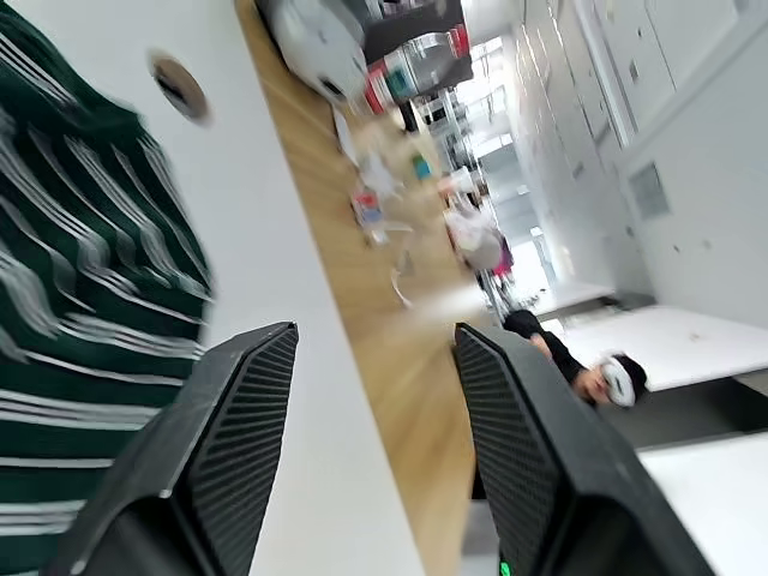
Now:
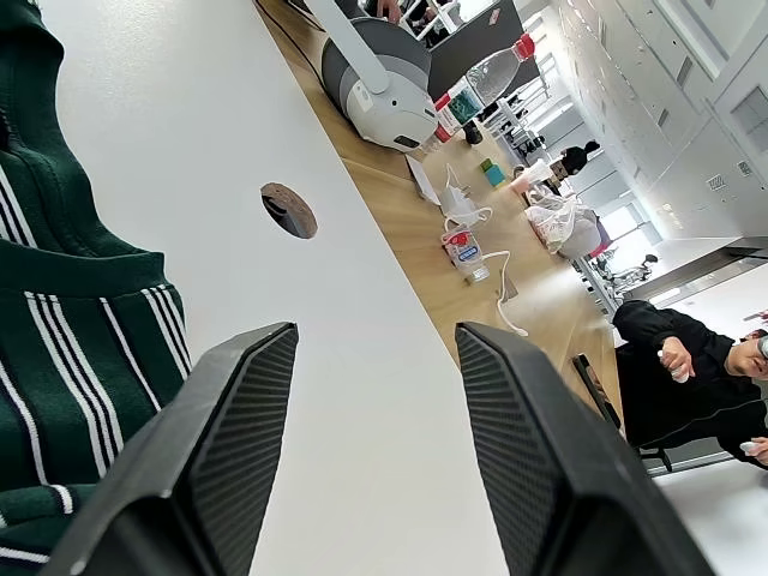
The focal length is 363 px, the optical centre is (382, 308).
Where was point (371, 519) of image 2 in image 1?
hidden
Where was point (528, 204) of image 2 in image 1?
[448, 209]
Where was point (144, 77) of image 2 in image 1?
out of view
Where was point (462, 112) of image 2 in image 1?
[397, 88]
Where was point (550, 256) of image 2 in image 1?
[457, 260]
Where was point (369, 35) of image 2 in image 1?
out of view
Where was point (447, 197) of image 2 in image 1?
[365, 160]
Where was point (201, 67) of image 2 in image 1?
out of view
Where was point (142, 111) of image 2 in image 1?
out of view
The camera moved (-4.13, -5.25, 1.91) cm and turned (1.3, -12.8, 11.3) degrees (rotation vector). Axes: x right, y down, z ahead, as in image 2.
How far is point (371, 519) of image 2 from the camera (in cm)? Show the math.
In image 1: hidden, so can't triangulate
Depth by eye ≈ 19.7 cm
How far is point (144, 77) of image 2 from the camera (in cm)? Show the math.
In image 1: out of view, so can't triangulate
Depth by eye ≈ 22.9 cm
